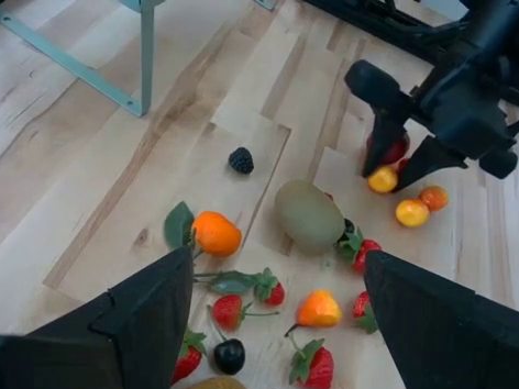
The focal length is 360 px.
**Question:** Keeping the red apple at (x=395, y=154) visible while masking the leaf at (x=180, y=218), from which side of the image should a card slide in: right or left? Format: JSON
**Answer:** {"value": "left"}

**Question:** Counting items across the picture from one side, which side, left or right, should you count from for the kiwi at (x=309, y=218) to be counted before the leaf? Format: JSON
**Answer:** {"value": "right"}

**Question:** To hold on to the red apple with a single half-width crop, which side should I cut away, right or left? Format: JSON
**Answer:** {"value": "left"}

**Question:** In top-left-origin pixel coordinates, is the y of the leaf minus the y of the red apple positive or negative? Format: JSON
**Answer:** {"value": "positive"}

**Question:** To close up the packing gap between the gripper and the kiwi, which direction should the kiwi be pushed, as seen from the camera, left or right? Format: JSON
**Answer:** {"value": "left"}

